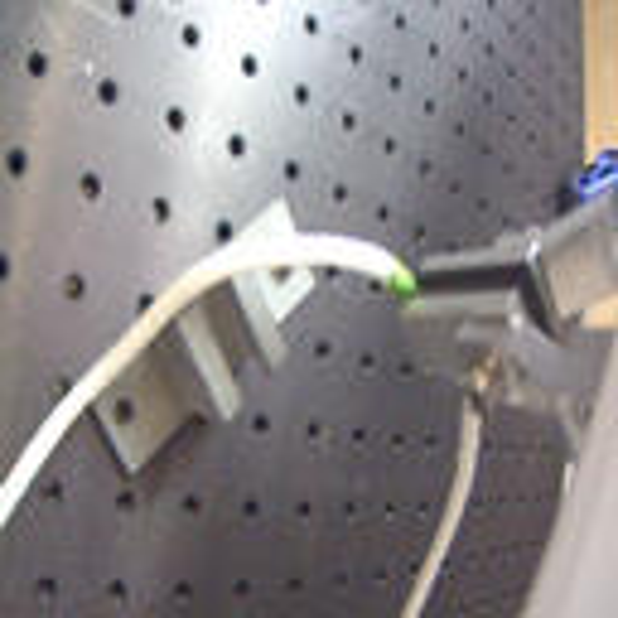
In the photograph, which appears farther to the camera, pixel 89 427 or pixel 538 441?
pixel 538 441

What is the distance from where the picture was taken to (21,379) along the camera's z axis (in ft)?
0.453

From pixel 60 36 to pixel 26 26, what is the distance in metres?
0.012

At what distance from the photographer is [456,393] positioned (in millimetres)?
260

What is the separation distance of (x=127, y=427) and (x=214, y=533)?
0.047 meters

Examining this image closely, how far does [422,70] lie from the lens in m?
0.241

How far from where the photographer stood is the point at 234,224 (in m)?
0.182

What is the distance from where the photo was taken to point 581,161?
35.8 cm

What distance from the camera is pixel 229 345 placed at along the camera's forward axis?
0.177 meters

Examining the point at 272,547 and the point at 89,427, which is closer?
the point at 89,427

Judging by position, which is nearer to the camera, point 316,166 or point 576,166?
point 316,166

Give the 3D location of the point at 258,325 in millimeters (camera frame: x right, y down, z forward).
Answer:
(-17, 3, 156)

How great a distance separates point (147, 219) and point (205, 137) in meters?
0.031

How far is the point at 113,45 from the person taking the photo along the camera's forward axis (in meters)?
0.152

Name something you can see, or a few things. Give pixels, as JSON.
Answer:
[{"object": "fixture", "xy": [219, 345]}]

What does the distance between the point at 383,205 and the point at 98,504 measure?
151 mm

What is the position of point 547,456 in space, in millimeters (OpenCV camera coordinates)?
(166, 77, 329)

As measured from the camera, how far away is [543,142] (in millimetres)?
317
